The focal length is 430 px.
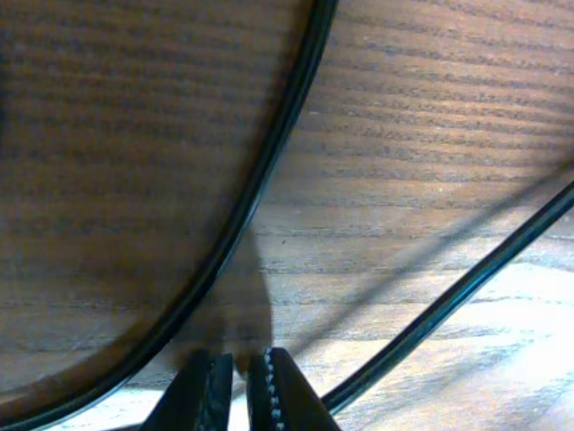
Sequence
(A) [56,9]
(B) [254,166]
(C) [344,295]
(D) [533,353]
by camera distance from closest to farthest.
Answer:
1. (A) [56,9]
2. (B) [254,166]
3. (C) [344,295]
4. (D) [533,353]

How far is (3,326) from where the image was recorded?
2.94 inches

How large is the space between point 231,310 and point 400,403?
2.59 inches

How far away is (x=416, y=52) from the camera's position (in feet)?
0.303

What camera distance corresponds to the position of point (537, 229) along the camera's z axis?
0.126 meters

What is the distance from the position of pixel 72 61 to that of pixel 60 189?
0.022m

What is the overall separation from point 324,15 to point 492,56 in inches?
1.72

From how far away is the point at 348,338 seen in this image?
11.1 centimetres

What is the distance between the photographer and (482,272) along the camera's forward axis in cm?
12.3

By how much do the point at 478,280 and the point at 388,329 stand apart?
0.030m

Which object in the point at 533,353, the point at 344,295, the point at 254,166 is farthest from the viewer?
the point at 533,353

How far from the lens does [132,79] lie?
0.071m

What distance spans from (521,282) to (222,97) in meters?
0.104

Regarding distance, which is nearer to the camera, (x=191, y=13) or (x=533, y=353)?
(x=191, y=13)

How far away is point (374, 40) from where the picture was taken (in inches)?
3.45

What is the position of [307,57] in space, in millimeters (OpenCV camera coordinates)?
(4, -29, 82)

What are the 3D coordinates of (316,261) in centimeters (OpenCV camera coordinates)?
(0.6, 1.0, 9.9)

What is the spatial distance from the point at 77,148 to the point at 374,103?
5.9cm

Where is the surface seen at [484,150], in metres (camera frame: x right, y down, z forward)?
(0.047, -0.015, 0.109)

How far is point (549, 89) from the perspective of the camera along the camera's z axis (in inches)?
4.38

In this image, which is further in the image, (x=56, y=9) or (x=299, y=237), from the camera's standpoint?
(x=299, y=237)

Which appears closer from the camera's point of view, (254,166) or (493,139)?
(254,166)

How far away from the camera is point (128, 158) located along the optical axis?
0.245 ft
